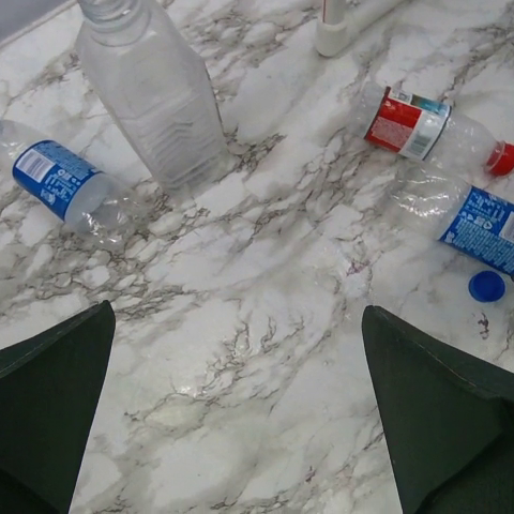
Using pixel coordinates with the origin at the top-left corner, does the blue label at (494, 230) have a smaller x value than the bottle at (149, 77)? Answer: No
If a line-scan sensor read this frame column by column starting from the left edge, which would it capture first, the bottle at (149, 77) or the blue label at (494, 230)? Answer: The bottle
